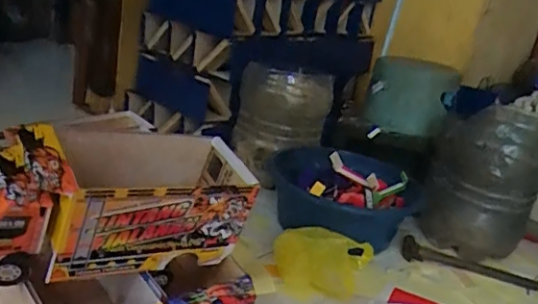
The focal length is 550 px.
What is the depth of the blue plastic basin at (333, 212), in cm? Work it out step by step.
Endpoints: (270, 168), (419, 208)
Physical span ≈ 34.2 cm
Apparent span = √((419 - 270)² + (208 - 168)²) = 154 px
Depth = focal length · physical span / apparent span = 550 · 34.2 / 154 = 122.1 cm
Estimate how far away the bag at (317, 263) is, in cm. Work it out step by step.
Endpoints: (273, 256), (373, 256)
Physical span ≈ 19.4 cm
Apparent span = 373 - 273 = 100 px
Depth = focal length · physical span / apparent span = 550 · 19.4 / 100 = 106.7 cm
